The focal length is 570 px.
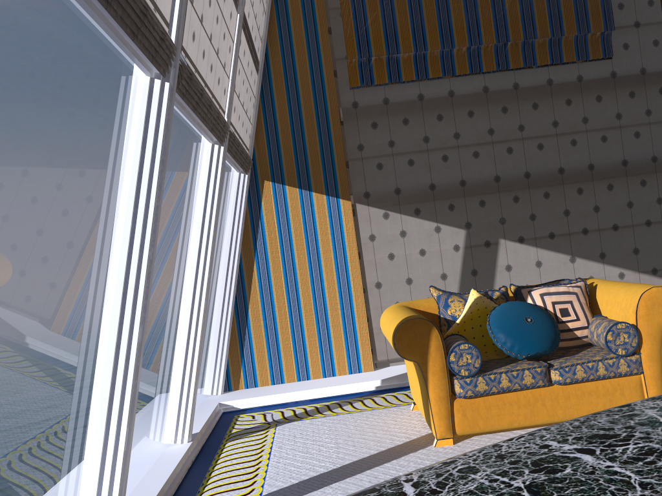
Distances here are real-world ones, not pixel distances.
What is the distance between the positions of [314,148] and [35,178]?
2013 centimetres

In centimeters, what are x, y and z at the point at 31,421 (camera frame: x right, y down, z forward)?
(-1142, 613, 2099)

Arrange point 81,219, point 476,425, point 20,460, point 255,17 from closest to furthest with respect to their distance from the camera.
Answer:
point 476,425 → point 255,17 → point 20,460 → point 81,219

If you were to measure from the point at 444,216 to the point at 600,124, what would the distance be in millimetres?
1844

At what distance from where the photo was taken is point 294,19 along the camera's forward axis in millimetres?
5619

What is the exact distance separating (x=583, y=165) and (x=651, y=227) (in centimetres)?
94

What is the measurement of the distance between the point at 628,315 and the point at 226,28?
10.5 feet

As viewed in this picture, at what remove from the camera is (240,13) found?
13.5ft

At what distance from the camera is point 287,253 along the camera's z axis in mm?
5606

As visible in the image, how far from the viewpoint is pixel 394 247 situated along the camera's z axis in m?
5.69

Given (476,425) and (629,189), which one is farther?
(629,189)

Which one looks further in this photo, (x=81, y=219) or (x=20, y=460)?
(x=81, y=219)

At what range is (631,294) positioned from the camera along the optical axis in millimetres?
3692

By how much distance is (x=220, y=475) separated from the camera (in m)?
3.58

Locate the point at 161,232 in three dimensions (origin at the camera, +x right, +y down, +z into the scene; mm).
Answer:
(-7522, -907, 23693)

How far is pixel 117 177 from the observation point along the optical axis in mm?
23354

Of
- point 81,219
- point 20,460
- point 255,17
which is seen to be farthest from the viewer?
point 81,219

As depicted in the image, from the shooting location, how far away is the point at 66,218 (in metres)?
22.5

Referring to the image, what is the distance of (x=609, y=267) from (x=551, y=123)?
61.5 inches

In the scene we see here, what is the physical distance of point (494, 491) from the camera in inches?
19.5

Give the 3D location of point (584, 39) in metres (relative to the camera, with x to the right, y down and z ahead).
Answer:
(2.40, -2.14, 5.71)

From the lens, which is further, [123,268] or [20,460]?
[20,460]

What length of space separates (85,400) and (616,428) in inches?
959
